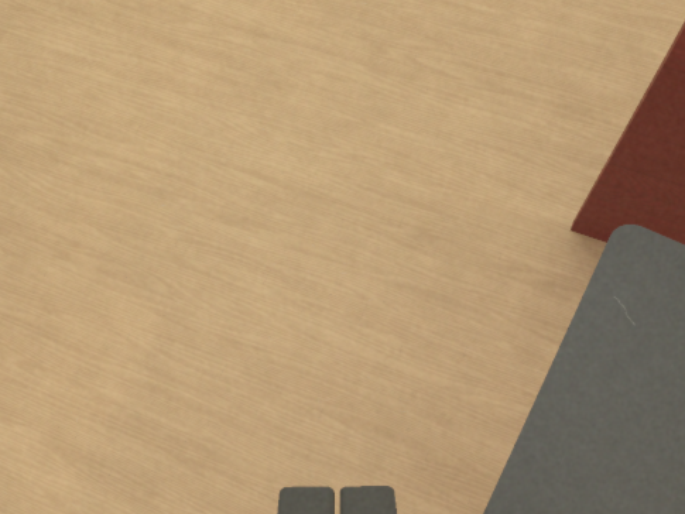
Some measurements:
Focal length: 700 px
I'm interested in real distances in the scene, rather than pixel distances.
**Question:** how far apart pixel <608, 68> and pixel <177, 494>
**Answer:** About 1.15 m

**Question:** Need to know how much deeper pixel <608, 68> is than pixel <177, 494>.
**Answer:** About 0.21 m

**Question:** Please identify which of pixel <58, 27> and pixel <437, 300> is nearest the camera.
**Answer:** Pixel <437, 300>

